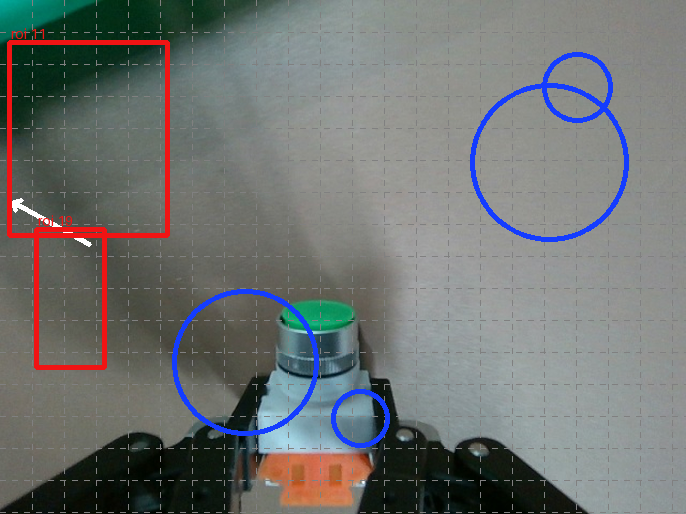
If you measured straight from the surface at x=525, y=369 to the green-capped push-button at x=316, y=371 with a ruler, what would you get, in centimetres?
9.0
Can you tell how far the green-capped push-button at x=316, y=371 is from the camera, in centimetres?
12.6
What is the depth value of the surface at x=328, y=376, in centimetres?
12.7
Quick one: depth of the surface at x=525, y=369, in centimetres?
16.5
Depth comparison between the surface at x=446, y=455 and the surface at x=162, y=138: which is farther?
surface at x=162, y=138
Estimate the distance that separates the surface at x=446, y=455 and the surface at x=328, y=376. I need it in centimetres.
4.0
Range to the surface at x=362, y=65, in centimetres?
13.7
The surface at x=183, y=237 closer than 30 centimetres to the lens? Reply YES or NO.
YES.
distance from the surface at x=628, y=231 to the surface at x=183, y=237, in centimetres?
16.4
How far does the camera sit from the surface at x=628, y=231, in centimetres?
15.6
